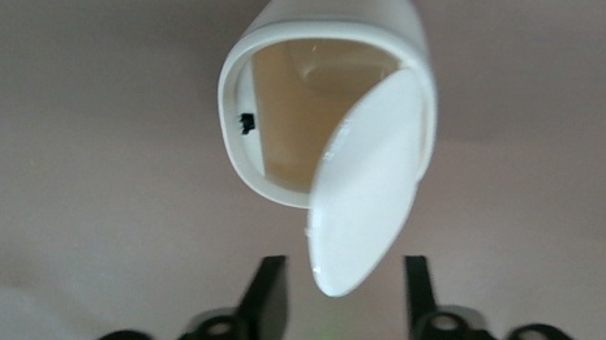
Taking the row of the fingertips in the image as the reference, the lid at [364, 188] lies above it.
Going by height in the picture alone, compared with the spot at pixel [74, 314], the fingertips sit higher.
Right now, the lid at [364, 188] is 10.7 centimeters from the gripper tips.
